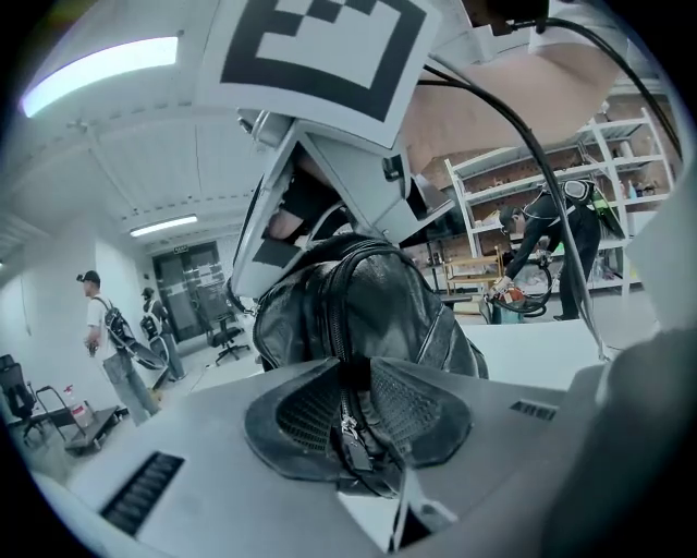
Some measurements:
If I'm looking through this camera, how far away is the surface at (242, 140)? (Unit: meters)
1.448 meters
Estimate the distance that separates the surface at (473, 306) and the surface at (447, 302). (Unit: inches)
49.8 inches
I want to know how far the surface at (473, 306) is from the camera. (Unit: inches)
70.6 inches
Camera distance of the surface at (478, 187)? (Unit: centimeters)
193.8 centimeters
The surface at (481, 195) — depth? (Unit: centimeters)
157.9 centimeters
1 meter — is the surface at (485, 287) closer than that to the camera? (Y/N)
N
